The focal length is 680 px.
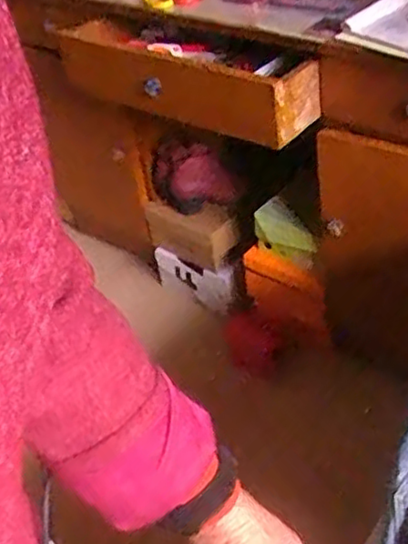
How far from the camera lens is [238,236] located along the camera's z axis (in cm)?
152.8

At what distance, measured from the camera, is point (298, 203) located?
1.36 metres

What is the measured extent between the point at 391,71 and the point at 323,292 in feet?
1.63

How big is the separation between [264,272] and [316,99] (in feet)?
1.46

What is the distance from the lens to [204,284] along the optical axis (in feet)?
5.34

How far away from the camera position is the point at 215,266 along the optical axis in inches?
62.62

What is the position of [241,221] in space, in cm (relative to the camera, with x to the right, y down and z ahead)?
(8.5, -11.4, 151.3)

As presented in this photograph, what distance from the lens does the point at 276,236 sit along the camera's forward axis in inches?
56.21

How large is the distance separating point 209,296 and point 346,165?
55.5 centimetres

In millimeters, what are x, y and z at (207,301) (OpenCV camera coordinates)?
(9, 70, 1635)

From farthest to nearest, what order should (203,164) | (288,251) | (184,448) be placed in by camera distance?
(203,164) > (288,251) > (184,448)

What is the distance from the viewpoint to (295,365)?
4.864ft

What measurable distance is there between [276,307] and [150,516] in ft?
3.39

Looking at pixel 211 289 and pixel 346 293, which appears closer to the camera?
pixel 346 293

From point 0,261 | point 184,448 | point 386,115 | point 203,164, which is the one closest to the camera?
point 0,261

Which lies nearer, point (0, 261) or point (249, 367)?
point (0, 261)

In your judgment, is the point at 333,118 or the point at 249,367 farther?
the point at 249,367

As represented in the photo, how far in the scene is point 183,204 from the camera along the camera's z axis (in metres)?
1.63

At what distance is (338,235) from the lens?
50.22 inches

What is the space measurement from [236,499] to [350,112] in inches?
31.20

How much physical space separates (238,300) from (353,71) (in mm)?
659

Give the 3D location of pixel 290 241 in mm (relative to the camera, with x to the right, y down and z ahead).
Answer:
(182, -64, 1400)

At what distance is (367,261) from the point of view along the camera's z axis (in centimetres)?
122.5
